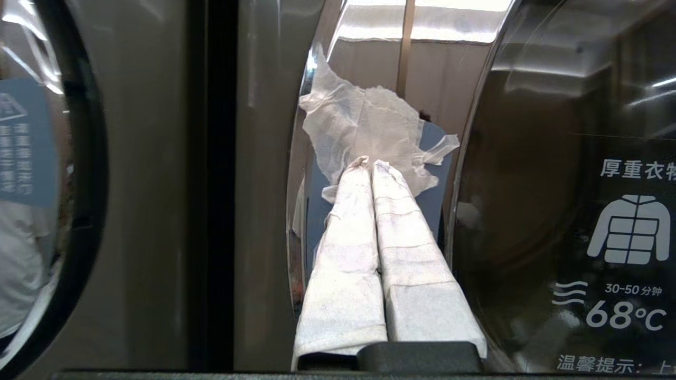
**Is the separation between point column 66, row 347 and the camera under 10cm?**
No

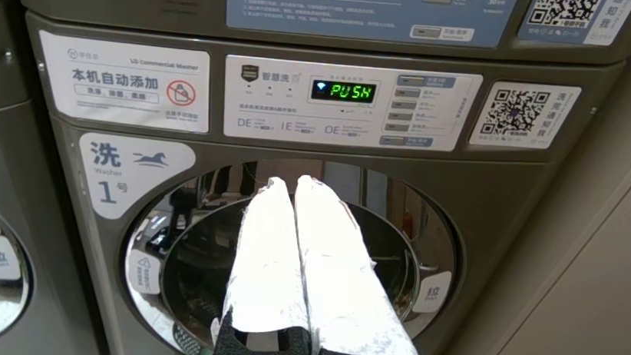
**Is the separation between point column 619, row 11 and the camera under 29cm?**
No

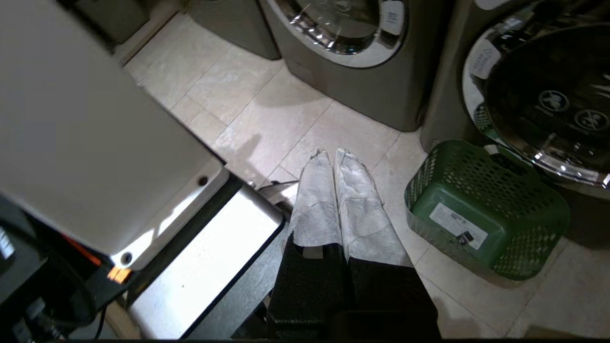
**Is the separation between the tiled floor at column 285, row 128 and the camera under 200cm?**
Yes

